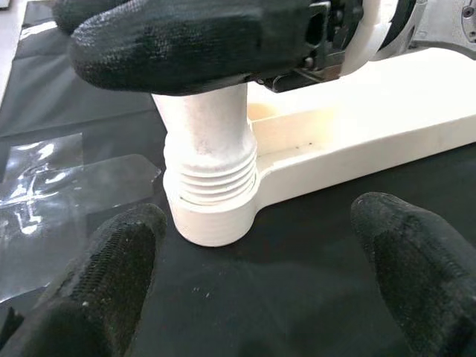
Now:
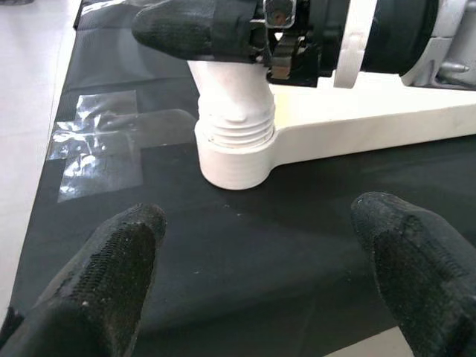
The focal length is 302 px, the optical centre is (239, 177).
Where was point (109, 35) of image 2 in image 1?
[50, 64]
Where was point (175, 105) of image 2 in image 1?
[129, 150]
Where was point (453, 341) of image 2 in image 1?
on the gripper
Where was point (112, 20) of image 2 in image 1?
[54, 45]
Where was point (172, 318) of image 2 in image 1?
out of view
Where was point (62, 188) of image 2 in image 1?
out of view
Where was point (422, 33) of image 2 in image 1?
moved
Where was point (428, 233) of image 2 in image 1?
on the gripper
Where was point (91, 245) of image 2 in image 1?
on the gripper
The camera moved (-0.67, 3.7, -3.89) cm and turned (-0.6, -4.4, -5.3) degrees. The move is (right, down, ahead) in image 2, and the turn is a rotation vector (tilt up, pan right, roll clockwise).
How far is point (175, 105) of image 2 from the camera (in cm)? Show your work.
Same point in image 1: (129, 150)
Lens distortion: small
With the camera's turn undone = (129, 150) rotated by (0.6, 4.4, 5.3) degrees = (157, 139)
Shift in y = 139 - 105 = 34 px
Pixels from centre = 139 - 177 = -38 px
Depth = (focal length × move down - pixels from centre × move ahead) / shift = (302 × 3.7 - (-38) × (-3.89)) / 34 = (1117.4 - 147.82) / 34 = 969.58 / 34 = 28.5 cm
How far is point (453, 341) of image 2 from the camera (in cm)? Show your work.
Same point in image 1: it moves with the camera, so can't triangulate
Estimated depth ≈ 5.8 cm
